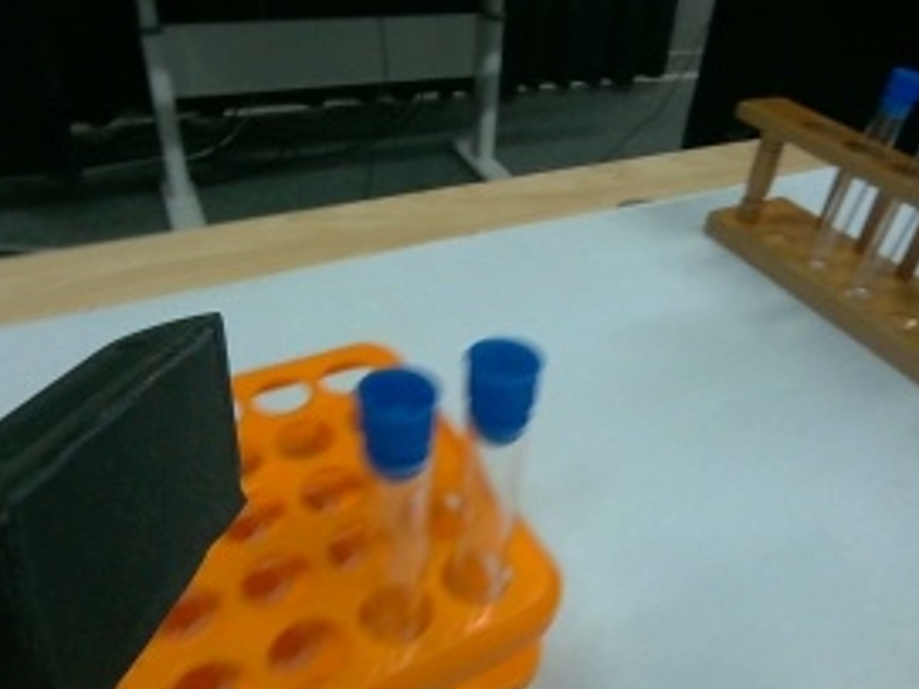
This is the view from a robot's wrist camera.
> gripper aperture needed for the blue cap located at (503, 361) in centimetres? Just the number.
1.3
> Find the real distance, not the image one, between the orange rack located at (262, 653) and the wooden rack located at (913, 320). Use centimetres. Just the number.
34.5
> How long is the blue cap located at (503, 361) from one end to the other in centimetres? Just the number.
2.2
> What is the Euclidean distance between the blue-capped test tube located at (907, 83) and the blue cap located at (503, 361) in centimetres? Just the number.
29.7
